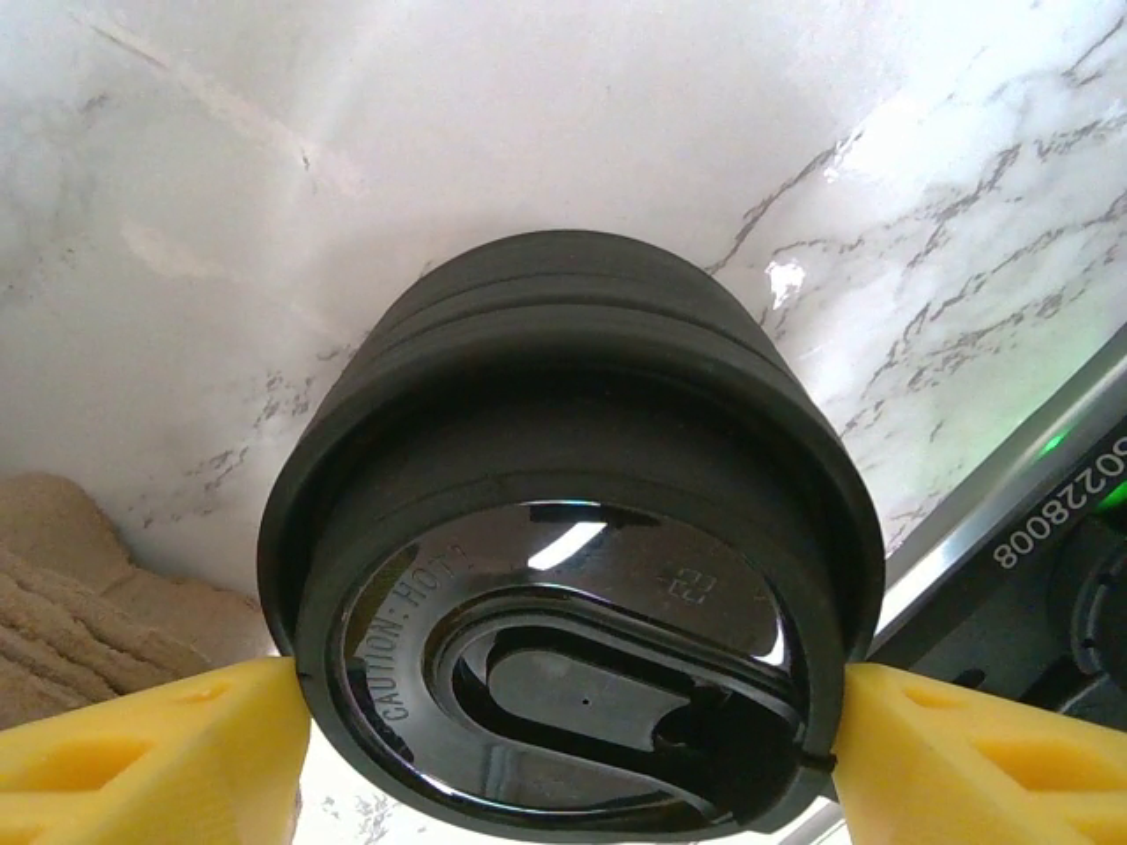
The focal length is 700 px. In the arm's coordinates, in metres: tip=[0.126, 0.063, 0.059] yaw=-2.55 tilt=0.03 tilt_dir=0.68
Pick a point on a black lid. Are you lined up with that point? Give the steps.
Black lid: at (564, 652)
Spot straight below the gripper: (566, 691)
Error right in the image ≈ 0.000 m
Error up in the image ≈ 0.009 m
Image right, in the arm's axes = (cos(yaw), sin(yaw)) = (cos(-2.55), sin(-2.55)) = (-0.830, -0.558)
Image up, in the arm's axes = (-sin(yaw), cos(yaw)) = (0.558, -0.830)
Move = error right × image right + error up × image up = 0.000 × (-0.830, -0.558) + 0.009 × (0.558, -0.830) = (0.005, -0.007) m
Goal = tip + move = (0.126, 0.063) + (0.005, -0.007) = (0.131, 0.056) m
Distance to move = √(0.005² + (-0.007)²) = 0.009 m
Lined up (within 0.02 m)? 0.009 < 0.02, so yes
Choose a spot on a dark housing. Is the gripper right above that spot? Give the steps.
Dark housing: at (1062, 511)
Spot straight below the gripper: (566, 691)
Error right in the image ≈ 0.101 m
Error up in the image ≈ -0.005 m, after correcting for the viewing angle (in raw pixels, the point is above the landing spot)
Image right, in the arm's axes = (cos(yaw), sin(yaw)) = (cos(-2.55), sin(-2.55)) = (-0.830, -0.558)
Image up, in the arm's axes = (-sin(yaw), cos(yaw)) = (0.558, -0.830)
Move = error right × image right + error up × image up = 0.101 × (-0.830, -0.558) + (-0.005) × (0.558, -0.830) = (-0.087, -0.052) m
Goal = tip + move = (0.126, 0.063) + (-0.087, -0.052) = (0.039, 0.011) m
Distance to move = √((-0.087)² + (-0.052)²) = 0.101 m
Lined up (within 0.02 m)? 0.101 ≥ 0.02, so no
